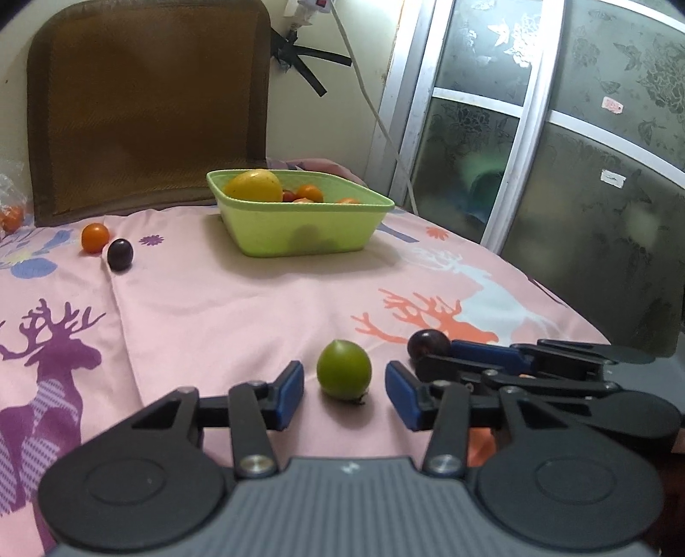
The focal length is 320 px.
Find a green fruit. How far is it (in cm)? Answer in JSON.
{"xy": [343, 369], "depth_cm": 14.3}
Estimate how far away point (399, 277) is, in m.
0.295
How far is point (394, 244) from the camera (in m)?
0.364
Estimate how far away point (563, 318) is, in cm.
30.4
